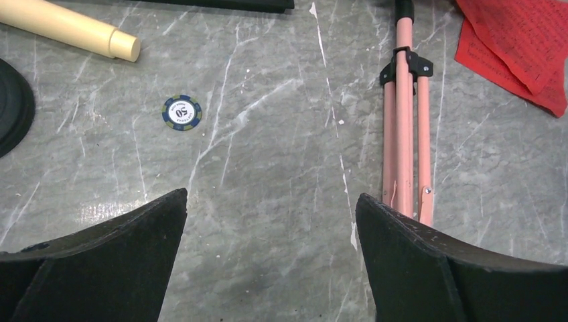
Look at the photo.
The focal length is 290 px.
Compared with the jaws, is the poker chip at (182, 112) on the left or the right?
Left
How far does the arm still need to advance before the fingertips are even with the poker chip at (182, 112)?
152 millimeters
